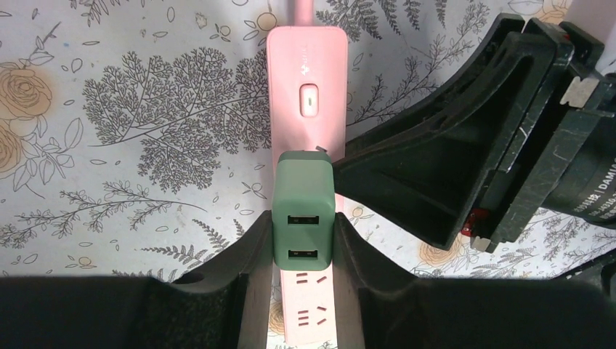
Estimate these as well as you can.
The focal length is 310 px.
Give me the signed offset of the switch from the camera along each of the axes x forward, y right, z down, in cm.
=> 17.0, 0.0, -4.8
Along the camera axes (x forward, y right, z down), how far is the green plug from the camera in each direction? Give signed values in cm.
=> 12.2, -0.2, 0.9
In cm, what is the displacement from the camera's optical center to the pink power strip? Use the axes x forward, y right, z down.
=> 16.3, -0.1, -6.7
